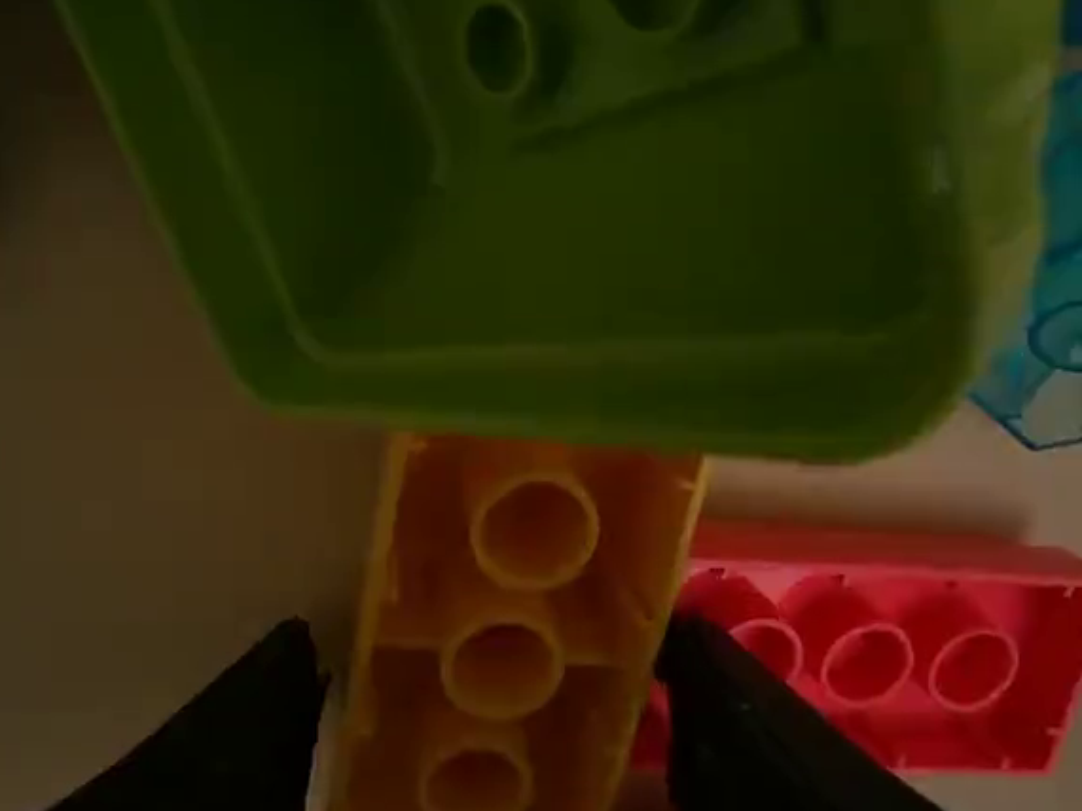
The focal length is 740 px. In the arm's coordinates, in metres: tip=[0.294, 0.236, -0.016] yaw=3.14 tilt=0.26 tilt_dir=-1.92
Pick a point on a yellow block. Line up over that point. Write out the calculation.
Yellow block: pixel (504, 669)
Going straight down, the gripper lands at: (495, 654)
Offset right in the picture ~ 0.000 m
Offset up in the picture ~ 0.006 m (as if seen from straight overhead; perspective puts the point's pixel below the landing spot)
Picture right, in the arm's axes = (cos(yaw), sin(yaw)) = (cos(3.14), sin(3.14)) = (-1.000, 0.002)
Picture up, in the arm's axes = (-sin(yaw), cos(yaw)) = (-0.002, -1.000)
Move = offset right * picture right + offset up * picture up = 0.000 * (-1.000, 0.002) + 0.006 * (-0.002, -1.000) = (0.000, -0.006) m
Target = tip + move = (0.294, 0.236) + (0.000, -0.006) = (0.294, 0.230) m
Length of the move = sqrt(0.000**2 + (-0.006)**2) = 0.006 m
Already lined up (within 0.02 m)? 0.006 < 0.02, so yes
